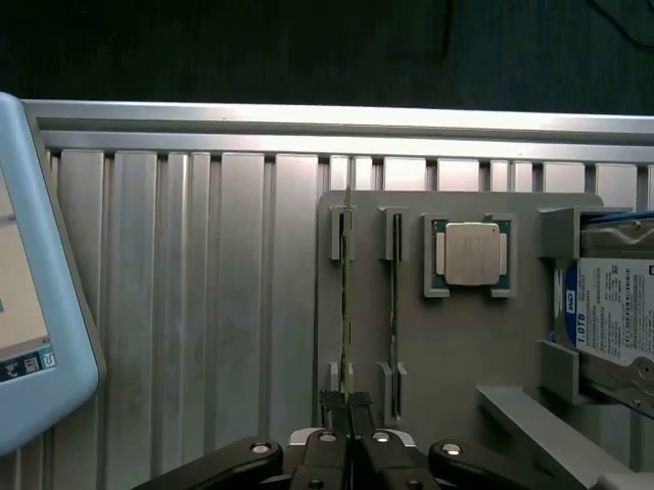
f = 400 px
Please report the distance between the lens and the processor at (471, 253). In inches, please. Somewhere near 10.8 inches.
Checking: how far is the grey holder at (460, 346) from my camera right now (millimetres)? 288 millimetres.
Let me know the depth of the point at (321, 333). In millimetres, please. About 291 millimetres from the camera.
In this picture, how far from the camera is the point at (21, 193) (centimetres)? 25.5 centimetres or so.
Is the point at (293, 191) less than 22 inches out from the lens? yes
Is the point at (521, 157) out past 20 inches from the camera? no
